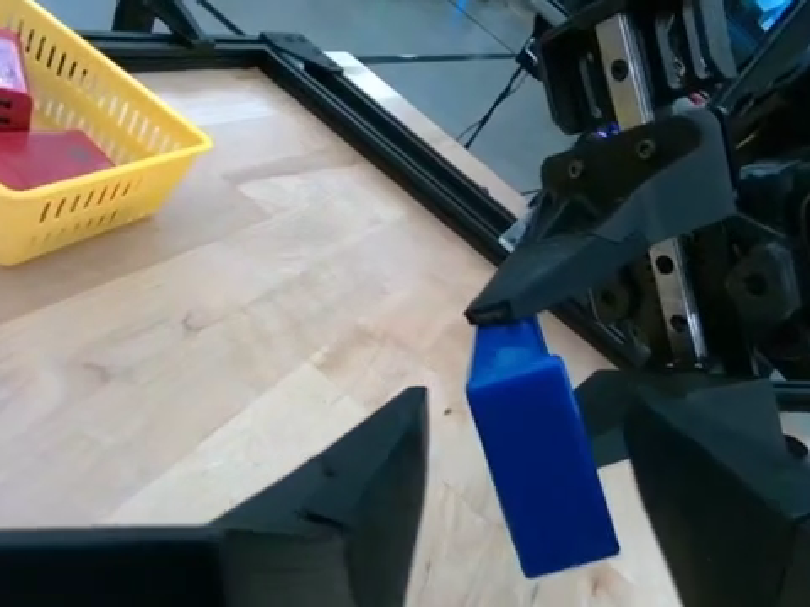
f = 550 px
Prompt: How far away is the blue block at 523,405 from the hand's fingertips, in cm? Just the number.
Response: 2.6

